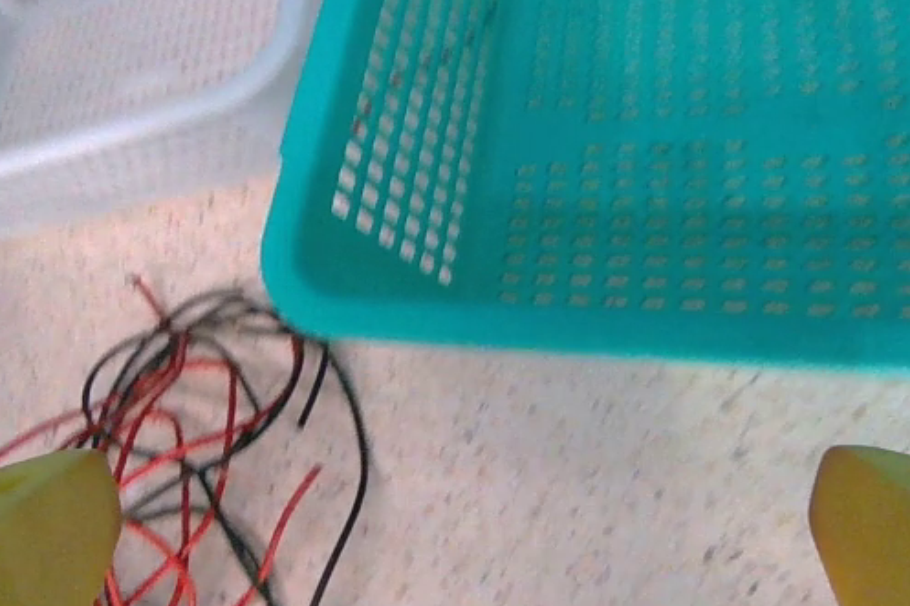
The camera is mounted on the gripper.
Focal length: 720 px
The separation between the fingertips and the teal basket @ (671, 74) measures 27.8 centimeters.
